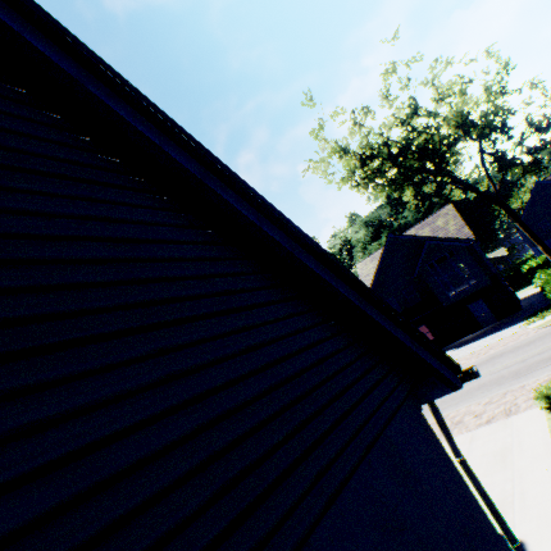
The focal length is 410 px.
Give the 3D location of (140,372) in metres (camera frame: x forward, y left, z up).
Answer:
(2.12, 0.73, -0.51)

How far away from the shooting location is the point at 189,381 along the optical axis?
2363mm

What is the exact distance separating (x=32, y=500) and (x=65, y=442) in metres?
0.24

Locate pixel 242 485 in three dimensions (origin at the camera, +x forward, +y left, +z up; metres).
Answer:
(2.26, 0.19, -1.14)

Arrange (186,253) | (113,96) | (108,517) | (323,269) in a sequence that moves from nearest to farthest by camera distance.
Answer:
(108,517), (113,96), (186,253), (323,269)

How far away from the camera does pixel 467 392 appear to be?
19.6m

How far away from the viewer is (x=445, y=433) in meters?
5.53

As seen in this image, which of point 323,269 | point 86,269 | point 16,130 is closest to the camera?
point 86,269

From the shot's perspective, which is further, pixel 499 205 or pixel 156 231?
pixel 499 205

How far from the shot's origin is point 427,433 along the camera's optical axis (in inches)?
188

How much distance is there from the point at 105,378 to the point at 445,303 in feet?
129

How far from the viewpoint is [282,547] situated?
224cm

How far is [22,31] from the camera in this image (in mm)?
2261

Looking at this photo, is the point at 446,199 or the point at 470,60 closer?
the point at 470,60

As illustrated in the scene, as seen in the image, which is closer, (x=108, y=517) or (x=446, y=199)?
(x=108, y=517)

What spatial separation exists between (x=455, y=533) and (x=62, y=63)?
4910 mm

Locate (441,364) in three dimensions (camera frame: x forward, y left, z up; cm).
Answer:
(524, -195, -106)

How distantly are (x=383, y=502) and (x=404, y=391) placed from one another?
1.85 meters

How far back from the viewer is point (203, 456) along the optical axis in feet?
7.05

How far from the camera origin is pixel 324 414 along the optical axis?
3337 mm

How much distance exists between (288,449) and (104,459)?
1359 millimetres

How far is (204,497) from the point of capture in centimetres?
202

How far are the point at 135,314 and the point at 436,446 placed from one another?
12.8 ft
